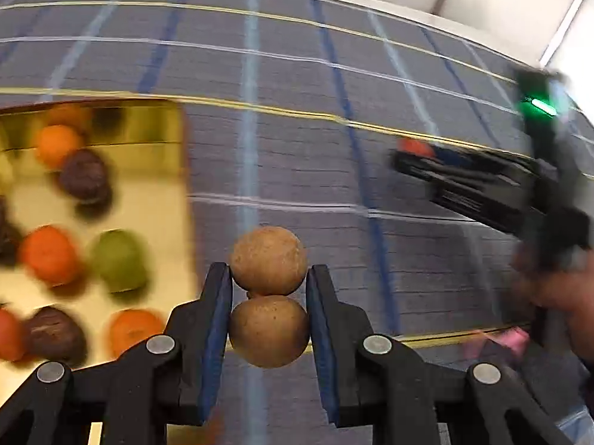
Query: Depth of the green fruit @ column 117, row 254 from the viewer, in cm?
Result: Roughly 20.0 cm.
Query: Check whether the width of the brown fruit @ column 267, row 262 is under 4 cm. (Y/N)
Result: Y
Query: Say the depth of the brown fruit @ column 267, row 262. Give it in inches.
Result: 4.2 in.
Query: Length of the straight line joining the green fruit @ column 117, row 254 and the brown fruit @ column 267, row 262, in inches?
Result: They're about 5.1 in apart.
